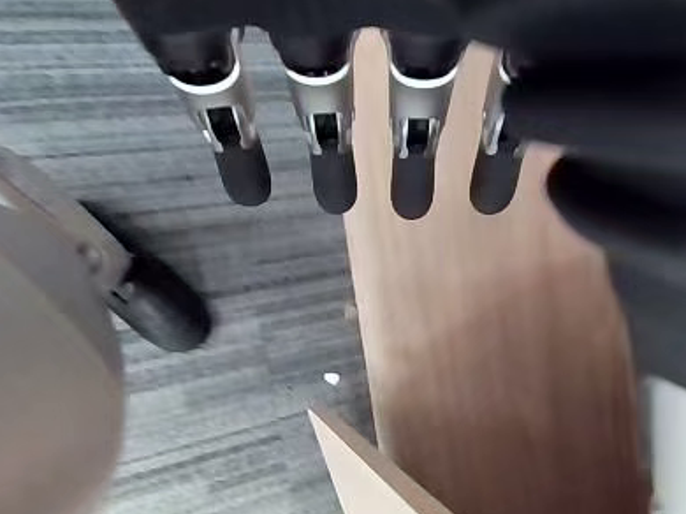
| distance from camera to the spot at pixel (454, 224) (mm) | 596 |
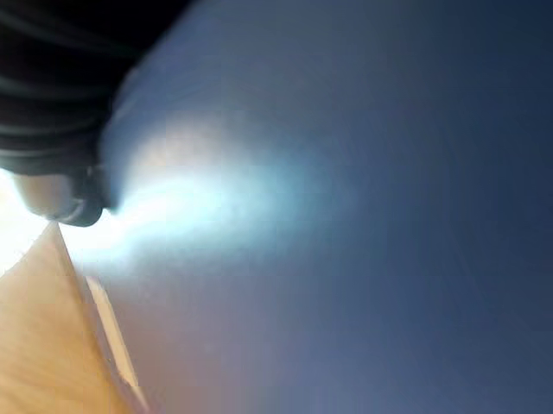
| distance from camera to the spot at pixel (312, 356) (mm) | 71 |
